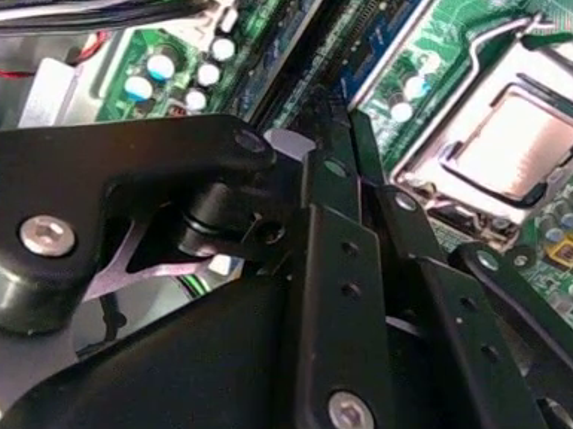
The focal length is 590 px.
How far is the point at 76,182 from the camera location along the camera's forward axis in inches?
3.34

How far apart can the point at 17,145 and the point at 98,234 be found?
2.0 cm

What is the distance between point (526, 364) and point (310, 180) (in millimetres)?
52

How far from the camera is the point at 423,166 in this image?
0.616ft

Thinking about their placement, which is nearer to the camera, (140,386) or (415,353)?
(140,386)

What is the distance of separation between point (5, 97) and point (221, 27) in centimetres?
9.1

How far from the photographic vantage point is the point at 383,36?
0.509 ft

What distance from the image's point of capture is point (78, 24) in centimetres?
11.6

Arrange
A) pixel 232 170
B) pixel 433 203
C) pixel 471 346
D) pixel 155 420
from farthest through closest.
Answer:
pixel 433 203
pixel 232 170
pixel 471 346
pixel 155 420

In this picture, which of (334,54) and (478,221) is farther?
(478,221)

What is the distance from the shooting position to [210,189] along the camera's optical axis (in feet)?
0.357

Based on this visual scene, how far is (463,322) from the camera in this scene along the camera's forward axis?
0.301ft

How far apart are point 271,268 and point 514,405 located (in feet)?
0.146

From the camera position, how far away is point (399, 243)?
116mm

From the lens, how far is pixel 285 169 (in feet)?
0.418

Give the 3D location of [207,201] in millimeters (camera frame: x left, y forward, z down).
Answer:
(15, 110, -2)

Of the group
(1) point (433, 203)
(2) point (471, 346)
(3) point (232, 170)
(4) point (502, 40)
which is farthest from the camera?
(1) point (433, 203)

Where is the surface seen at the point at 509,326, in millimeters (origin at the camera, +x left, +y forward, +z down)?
(-42, 113, 21)

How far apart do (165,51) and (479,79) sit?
9.1 cm

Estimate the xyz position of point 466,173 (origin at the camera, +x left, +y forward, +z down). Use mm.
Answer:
(-58, 188, -13)

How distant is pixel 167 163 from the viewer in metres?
0.099

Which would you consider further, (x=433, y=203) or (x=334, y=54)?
(x=433, y=203)

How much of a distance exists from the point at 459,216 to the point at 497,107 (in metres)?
0.043
